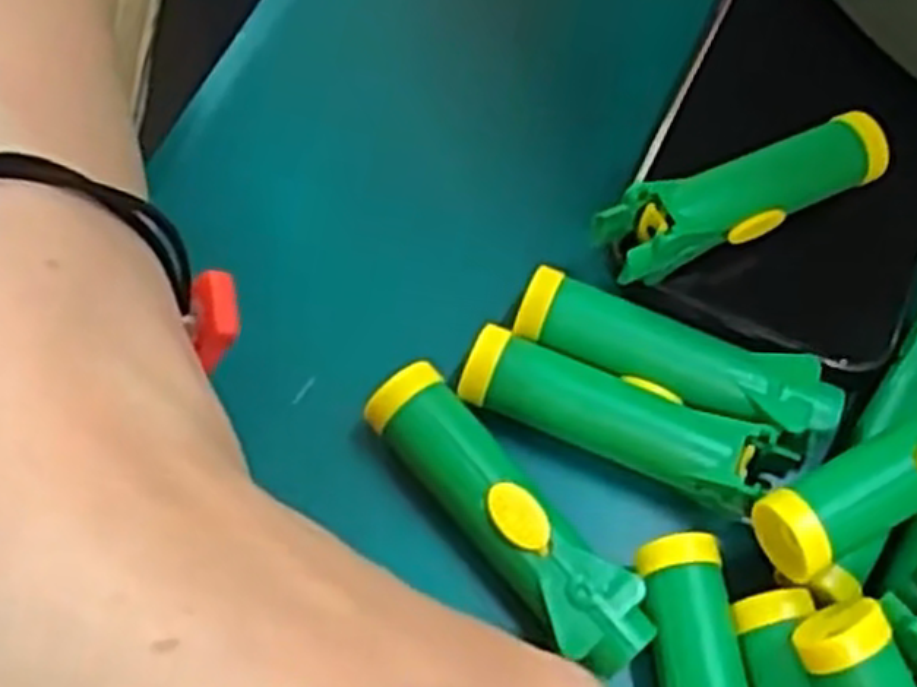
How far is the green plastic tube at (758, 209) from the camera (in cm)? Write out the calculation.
Endpoints: (604, 244), (878, 124)
True size ≈ 7.6 cm
Size in pixels = √((878 - 604)² + (244 - 124)²) = 299 px
Focal length ≈ 1090 px
Depth = focal length · true size / size in pixels = 1090 · 7.6 / 299 = 27.7 cm
